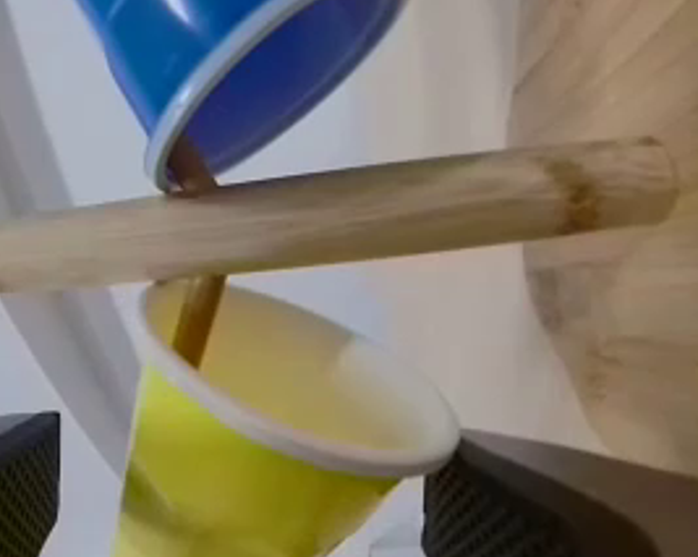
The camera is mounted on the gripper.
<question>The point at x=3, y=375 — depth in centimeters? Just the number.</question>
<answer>72.5</answer>
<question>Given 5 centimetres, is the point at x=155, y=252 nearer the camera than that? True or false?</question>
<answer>false</answer>
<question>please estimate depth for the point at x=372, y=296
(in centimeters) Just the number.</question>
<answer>85.3</answer>
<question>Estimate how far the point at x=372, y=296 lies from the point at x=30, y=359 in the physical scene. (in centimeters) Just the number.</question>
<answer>77.3</answer>
